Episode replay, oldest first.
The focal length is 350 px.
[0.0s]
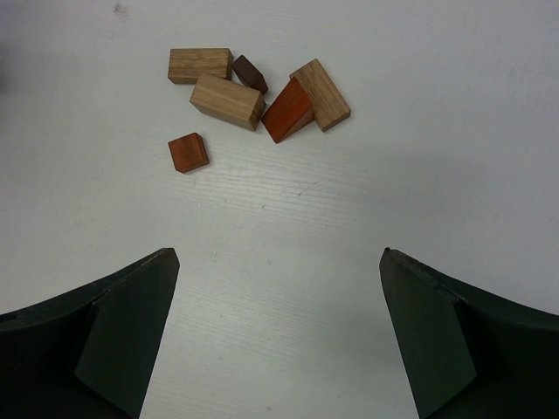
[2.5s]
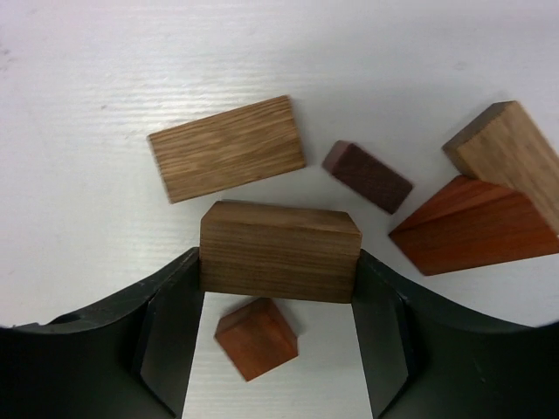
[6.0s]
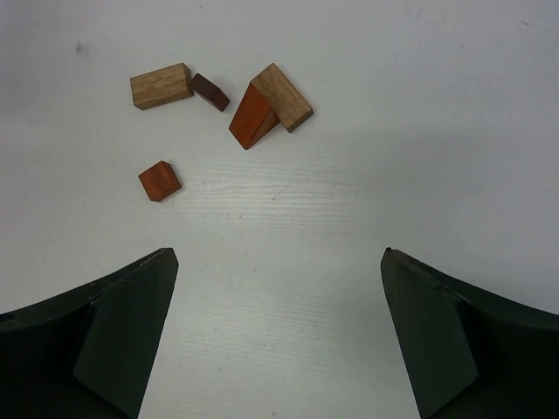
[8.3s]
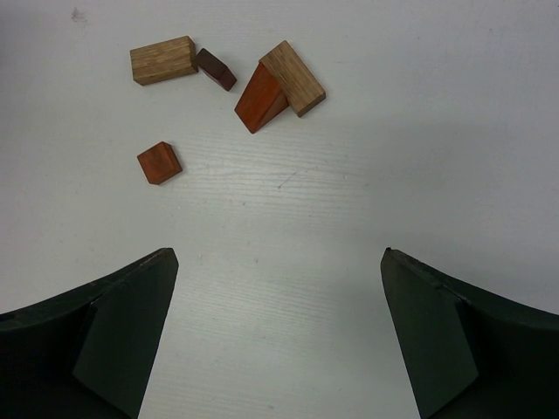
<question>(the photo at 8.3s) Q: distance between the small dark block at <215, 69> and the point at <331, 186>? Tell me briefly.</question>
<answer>As the crow flies, the small dark block at <215, 69> to the point at <331, 186> is 13.7cm.</answer>
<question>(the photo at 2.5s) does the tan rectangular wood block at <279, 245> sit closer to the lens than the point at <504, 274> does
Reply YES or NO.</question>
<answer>YES</answer>
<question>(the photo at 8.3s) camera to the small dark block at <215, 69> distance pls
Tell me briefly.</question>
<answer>The small dark block at <215, 69> lies at roughly 28.4cm from the camera.</answer>
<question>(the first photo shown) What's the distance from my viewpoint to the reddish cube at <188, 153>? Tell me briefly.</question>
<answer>The reddish cube at <188, 153> sits 31.9cm from the camera.</answer>
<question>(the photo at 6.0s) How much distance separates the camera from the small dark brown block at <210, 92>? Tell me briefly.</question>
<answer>The camera is separated from the small dark brown block at <210, 92> by 30.6cm.</answer>
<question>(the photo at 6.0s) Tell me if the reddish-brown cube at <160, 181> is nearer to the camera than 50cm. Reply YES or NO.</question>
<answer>YES</answer>
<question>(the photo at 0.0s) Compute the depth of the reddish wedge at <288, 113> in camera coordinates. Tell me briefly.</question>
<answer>Seen from the camera, the reddish wedge at <288, 113> lies at a depth of 29.9cm.</answer>
